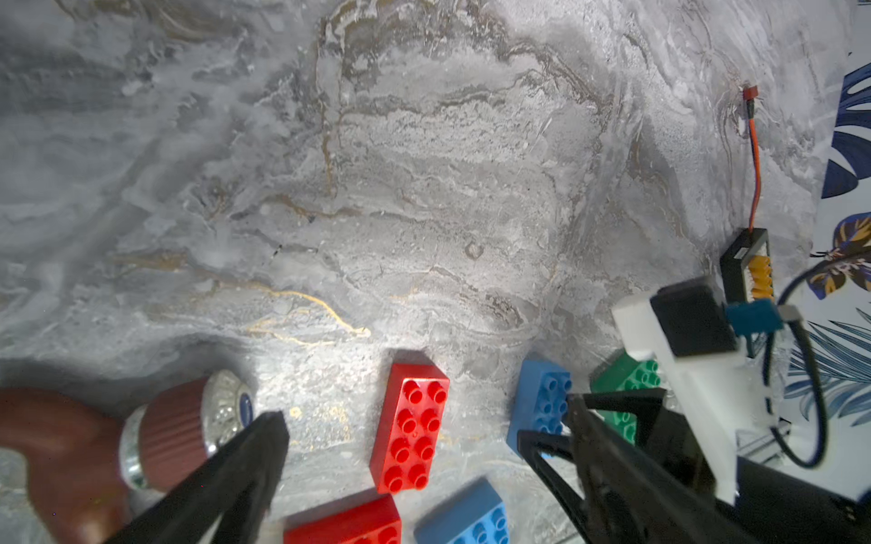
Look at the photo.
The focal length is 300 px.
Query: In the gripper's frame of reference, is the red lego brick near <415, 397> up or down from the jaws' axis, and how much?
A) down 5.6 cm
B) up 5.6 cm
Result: A) down 5.6 cm
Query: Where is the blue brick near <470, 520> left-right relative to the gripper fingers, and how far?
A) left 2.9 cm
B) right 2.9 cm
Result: B) right 2.9 cm
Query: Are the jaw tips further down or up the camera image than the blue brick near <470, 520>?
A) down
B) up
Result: B) up
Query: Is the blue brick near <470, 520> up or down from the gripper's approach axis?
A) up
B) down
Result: B) down
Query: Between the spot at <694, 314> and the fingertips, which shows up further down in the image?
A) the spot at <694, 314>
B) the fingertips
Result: B) the fingertips
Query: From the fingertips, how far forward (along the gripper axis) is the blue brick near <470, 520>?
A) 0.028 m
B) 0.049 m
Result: B) 0.049 m
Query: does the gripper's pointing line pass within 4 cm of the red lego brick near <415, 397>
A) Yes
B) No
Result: B) No
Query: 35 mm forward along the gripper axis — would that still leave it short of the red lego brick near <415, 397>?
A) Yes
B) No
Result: A) Yes
